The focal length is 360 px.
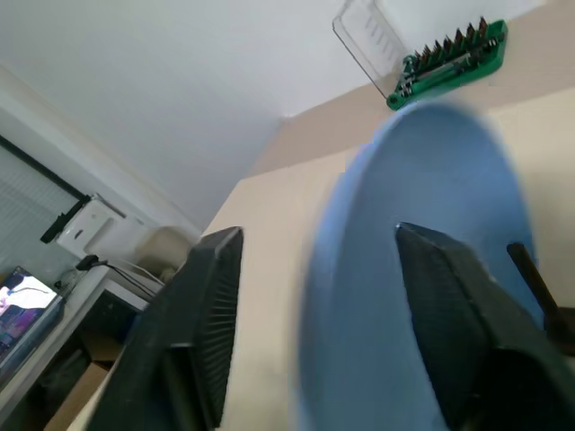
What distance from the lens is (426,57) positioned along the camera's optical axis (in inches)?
20.41

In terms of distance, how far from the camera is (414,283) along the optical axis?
3.48 inches

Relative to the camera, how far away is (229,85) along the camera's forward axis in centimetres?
83.4

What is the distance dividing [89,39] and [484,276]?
43.87 inches

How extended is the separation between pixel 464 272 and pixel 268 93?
0.787 metres

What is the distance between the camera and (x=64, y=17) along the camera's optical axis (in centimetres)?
89.2

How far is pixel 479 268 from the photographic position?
7.0cm

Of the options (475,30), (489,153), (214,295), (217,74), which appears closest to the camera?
(214,295)

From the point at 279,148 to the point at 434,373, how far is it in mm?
703

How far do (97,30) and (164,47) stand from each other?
205mm

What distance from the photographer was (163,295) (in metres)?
0.067

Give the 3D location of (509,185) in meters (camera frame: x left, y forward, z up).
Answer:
(-0.127, 0.196, 0.016)

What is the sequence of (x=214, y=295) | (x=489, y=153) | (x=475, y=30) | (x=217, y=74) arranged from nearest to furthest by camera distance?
(x=214, y=295) → (x=489, y=153) → (x=475, y=30) → (x=217, y=74)

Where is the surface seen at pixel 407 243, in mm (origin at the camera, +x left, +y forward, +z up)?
(-33, 94, -8)

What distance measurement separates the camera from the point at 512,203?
199 millimetres

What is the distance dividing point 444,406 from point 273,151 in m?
0.726

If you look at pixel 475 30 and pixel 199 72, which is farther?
pixel 199 72

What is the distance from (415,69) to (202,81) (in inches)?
20.77

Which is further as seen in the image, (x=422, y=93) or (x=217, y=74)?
(x=217, y=74)

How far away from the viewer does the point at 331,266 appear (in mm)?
98

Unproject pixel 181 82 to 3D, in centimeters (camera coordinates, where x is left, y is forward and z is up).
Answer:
(25.9, 89.7, 33.5)

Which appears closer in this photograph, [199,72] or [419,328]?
[419,328]

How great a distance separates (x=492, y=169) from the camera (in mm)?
188
